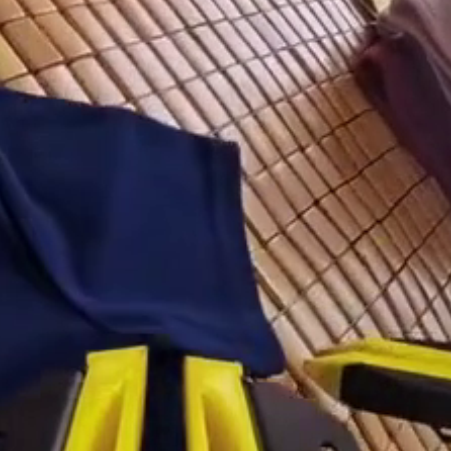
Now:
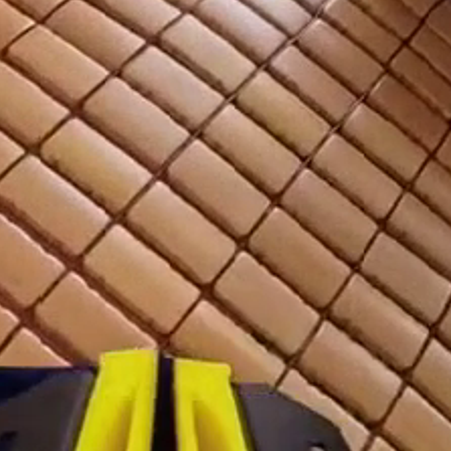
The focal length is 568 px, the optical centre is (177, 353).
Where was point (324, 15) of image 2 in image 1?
[289, 102]
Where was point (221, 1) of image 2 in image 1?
[251, 69]
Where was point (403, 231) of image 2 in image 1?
[322, 215]
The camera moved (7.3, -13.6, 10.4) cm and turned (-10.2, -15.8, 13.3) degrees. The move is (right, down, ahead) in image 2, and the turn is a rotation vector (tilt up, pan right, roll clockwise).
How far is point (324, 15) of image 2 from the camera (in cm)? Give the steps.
In image 1: (289, 102)
Lens distortion: too large to triangulate
Depth ≈ 21.3 cm
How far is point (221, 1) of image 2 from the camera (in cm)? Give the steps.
In image 1: (251, 69)
Lens distortion: too large to triangulate
Depth ≈ 20.3 cm
